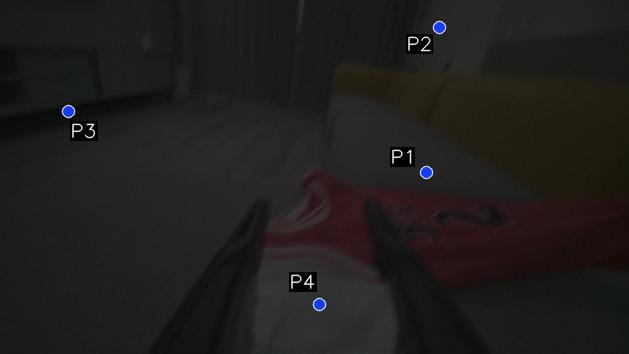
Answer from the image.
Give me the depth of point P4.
I'd say 192mm.
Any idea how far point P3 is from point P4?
Roughly 2575mm.
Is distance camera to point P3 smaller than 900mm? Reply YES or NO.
NO
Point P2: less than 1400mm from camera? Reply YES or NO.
NO
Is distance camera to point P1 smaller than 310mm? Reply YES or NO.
NO
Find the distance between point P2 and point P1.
That's roughly 2377mm.
